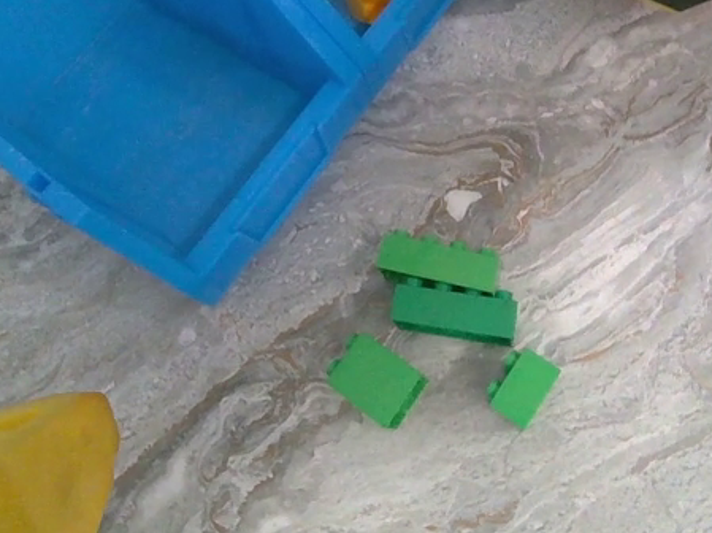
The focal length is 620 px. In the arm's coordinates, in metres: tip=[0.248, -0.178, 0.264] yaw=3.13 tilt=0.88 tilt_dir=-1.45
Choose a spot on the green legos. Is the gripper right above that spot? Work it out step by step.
Green legos: at (444, 292)
Where the gripper would land: (499, 455)
Gap right in the image ≈ -0.022 m
Gap up in the image ≈ 0.077 m
Image right, in the arm's axes = (cos(yaw), sin(yaw)) = (cos(3.13), sin(3.13)) = (-1.000, 0.012)
Image up, in the arm's axes = (-sin(yaw), cos(yaw)) = (-0.012, -1.000)
Move = gap right × image right + gap up × image up = -0.022 × (-1.000, 0.012) + 0.077 × (-0.012, -1.000) = (0.021, -0.077) m
Target = tip + move = (0.248, -0.178) + (0.021, -0.077) = (0.269, -0.255) m
Distance to move = √(0.021² + (-0.077)²) = 0.080 m
Lined up (within 0.02 m)? 0.080 ≥ 0.02, so no
